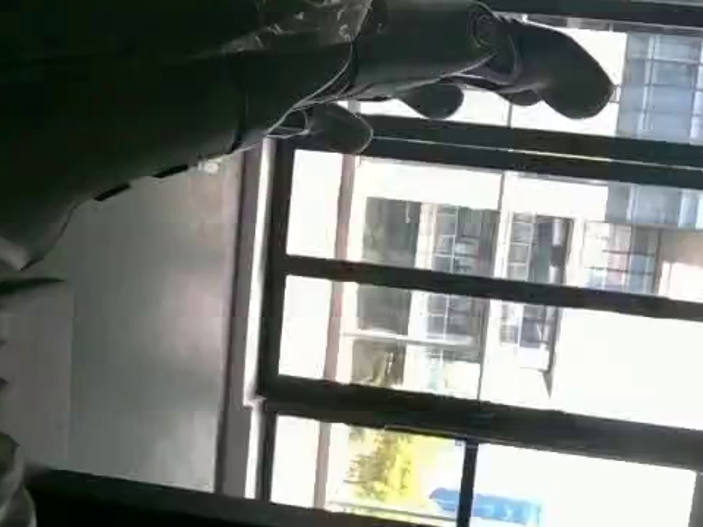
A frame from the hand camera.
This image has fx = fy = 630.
camera-to-point at 623,49 distance (meters):
2.51
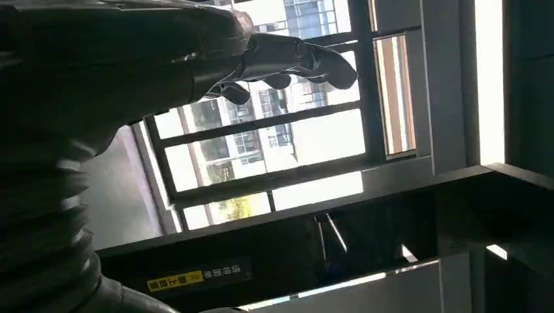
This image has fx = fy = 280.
camera-to-point at 387,168 distance (meters):
2.69
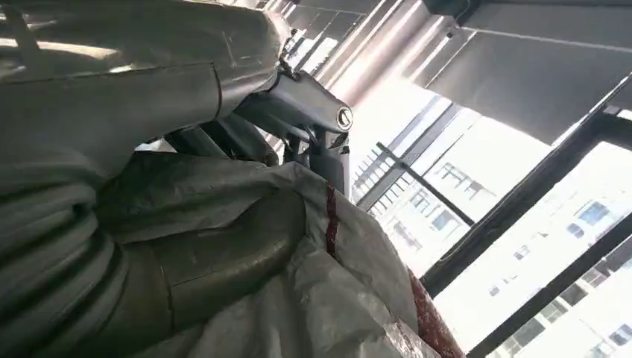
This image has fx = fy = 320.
camera-to-point at 591,262 distance (meters):
2.06
